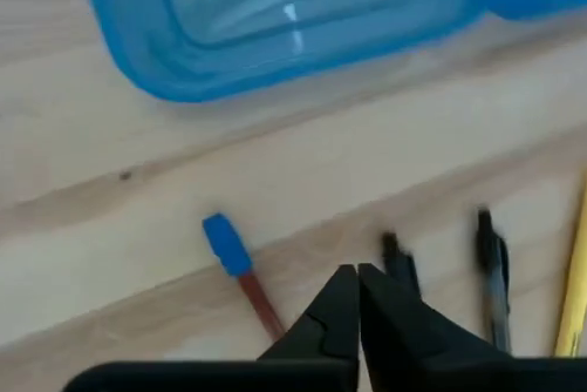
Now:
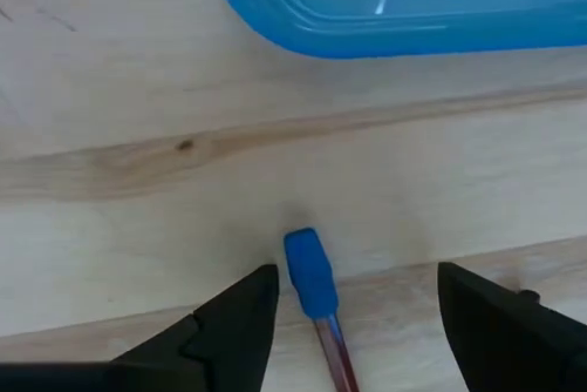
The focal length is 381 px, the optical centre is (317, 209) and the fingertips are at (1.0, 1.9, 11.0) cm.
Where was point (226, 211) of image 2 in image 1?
[164, 213]
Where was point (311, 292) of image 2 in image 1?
[228, 258]
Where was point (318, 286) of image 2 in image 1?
[233, 253]
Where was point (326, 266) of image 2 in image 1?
[236, 238]
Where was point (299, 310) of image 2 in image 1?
[225, 274]
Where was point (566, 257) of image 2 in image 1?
[414, 200]
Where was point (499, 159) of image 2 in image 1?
[333, 149]
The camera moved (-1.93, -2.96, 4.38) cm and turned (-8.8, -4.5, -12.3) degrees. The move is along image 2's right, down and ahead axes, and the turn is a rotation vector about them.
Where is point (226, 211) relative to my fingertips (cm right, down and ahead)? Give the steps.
In image 1: (164, 213)
Lens distortion: small
With the camera's turn undone = (164, 213) rotated by (8.8, 4.5, 12.3) degrees = (204, 126)
Disparity in y = 126 - 211 = -85 px
Pixels from centre = 126 - 209 = -83 px
Depth = (focal length * move down - pixels from centre * move ahead) / disparity = (381 * (-2.96) - (-83) * 4.38) / (-85) = (-1127.76 - (-363.54)) / (-85) = -764.22 / (-85) = 9.0 cm
Right of the camera = (x - centre x) * depth / focal length = (226 - 317) * 9.0 / 381 = -2.1 cm
Down from the camera = (y - centre y) * depth / focal length = (211 - 209) * 9.0 / 381 = 0.0 cm
Offset = (right, down, depth) - fingertips = (-2.1, 0.0, 9.0) - (1.0, 1.9, 11.0) = (-3.1, -1.9, -2.0) cm
Between the fingers? no
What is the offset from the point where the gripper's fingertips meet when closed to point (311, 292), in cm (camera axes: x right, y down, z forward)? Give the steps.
In image 1: (228, 258)
Lens distortion: small
With the camera's turn undone = (228, 258) rotated by (8.8, 4.5, 12.3) degrees = (257, 183)
Disparity in y = 183 - 292 = -109 px
Pixels from centre = 183 - 209 = -26 px
Depth = (focal length * move down - pixels from centre * move ahead) / disparity = (381 * (-2.96) - (-26) * 4.38) / (-109) = (-1127.76 - (-113.88)) / (-109) = -1013.88 / (-109) = 9.3 cm
Right of the camera = (x - centre x) * depth / focal length = (311 - 317) * 9.3 / 381 = -0.1 cm
Down from the camera = (y - centre y) * depth / focal length = (292 - 209) * 9.3 / 381 = 2.0 cm
Offset = (right, down, depth) - fingertips = (-0.1, 2.0, 9.3) - (1.0, 1.9, 11.0) = (-1.1, 0.1, -1.7) cm
Between the fingers? yes
